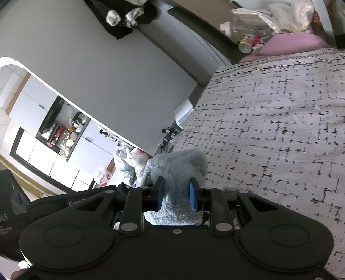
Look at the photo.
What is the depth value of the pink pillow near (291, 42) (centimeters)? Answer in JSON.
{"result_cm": 35.6}

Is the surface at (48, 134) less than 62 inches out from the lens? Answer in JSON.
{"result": false}

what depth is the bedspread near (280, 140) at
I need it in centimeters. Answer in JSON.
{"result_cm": 28.6}

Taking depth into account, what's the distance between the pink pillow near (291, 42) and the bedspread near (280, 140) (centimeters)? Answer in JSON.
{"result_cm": 37.5}

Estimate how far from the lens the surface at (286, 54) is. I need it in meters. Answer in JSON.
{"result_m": 0.377}

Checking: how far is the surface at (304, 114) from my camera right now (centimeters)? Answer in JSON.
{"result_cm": 25.7}

